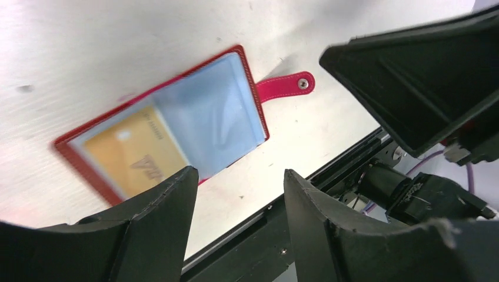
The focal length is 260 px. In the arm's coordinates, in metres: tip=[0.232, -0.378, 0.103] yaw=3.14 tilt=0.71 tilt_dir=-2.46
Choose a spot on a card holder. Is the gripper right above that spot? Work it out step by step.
Card holder: pixel (191, 123)
Spot straight below the gripper: (186, 125)
Gap right in the image ≈ 0.005 m
Gap up in the image ≈ 0.001 m
Image right, in the arm's axes = (cos(yaw), sin(yaw)) = (cos(3.14), sin(3.14)) = (-1.000, 0.002)
Image up, in the arm's axes = (-sin(yaw), cos(yaw)) = (-0.002, -1.000)
Move = gap right × image right + gap up × image up = 0.005 × (-1.000, 0.002) + 0.001 × (-0.002, -1.000) = (-0.005, -0.001) m
Target = tip + move = (0.232, -0.378) + (-0.005, -0.001) = (0.227, -0.379) m
Length of the move = √((-0.005)² + (-0.001)²) = 0.005 m
Lined up (within 0.02 m)? 0.005 < 0.02, so yes
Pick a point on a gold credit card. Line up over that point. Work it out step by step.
Gold credit card: pixel (134, 151)
Spot straight below the gripper: (186, 125)
Gap right in the image ≈ -0.044 m
Gap up in the image ≈ -0.013 m
Image right, in the arm's axes = (cos(yaw), sin(yaw)) = (cos(3.14), sin(3.14)) = (-1.000, 0.002)
Image up, in the arm's axes = (-sin(yaw), cos(yaw)) = (-0.002, -1.000)
Move = gap right × image right + gap up × image up = -0.044 × (-1.000, 0.002) + (-0.013) × (-0.002, -1.000) = (0.044, 0.013) m
Target = tip + move = (0.232, -0.378) + (0.044, 0.013) = (0.276, -0.365) m
Length of the move = √(0.044² + 0.013²) = 0.046 m
Lined up already (within 0.02 m)? 0.046 ≥ 0.02, so no
